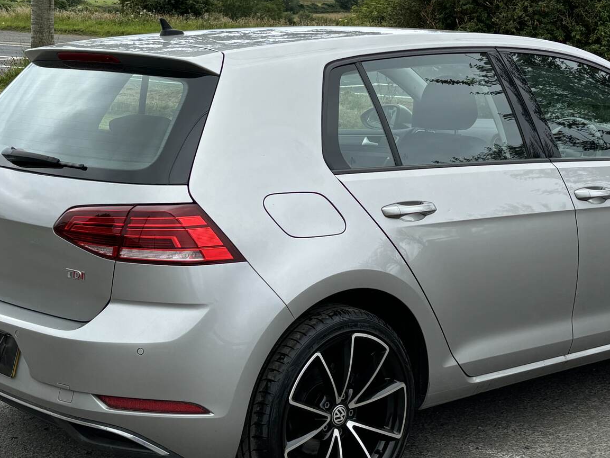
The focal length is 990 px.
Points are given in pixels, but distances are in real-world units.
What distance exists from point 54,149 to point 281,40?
99 cm

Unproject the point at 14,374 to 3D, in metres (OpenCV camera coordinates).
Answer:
(-0.97, 0.48, 3.39)

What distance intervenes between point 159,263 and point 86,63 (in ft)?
3.34

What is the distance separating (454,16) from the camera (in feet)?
44.8

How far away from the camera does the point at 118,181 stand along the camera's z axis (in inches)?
127

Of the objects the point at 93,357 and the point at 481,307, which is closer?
the point at 93,357

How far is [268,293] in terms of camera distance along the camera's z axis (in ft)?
10.4

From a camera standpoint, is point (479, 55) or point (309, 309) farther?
point (479, 55)

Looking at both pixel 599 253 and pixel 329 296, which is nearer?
pixel 329 296

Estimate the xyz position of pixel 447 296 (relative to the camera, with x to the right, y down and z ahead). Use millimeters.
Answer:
(530, 252, 3682)

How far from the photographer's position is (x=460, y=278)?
3.70 metres

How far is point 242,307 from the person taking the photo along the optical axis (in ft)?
10.3

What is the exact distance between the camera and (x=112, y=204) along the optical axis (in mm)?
3181

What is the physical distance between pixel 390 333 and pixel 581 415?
134 centimetres

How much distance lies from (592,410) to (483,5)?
9.82 metres

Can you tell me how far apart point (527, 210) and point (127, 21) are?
107 feet

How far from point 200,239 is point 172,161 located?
28 cm

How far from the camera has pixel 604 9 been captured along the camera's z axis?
12383mm

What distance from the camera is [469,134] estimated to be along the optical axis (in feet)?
12.9

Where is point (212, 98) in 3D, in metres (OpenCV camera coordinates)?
(-0.31, -0.44, 3.34)

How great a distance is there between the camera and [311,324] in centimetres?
333
